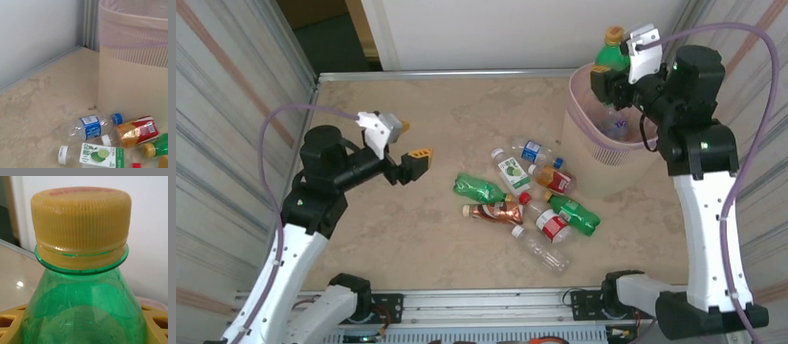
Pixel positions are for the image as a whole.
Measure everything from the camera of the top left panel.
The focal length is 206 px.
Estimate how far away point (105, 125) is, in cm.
50.7
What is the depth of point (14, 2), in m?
0.690
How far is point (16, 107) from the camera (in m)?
0.625
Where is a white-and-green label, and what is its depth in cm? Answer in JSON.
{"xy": [98, 158], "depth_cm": 43.6}
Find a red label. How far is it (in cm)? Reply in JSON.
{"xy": [148, 130], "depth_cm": 47.1}
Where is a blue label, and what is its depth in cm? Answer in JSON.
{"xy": [88, 124], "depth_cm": 49.3}
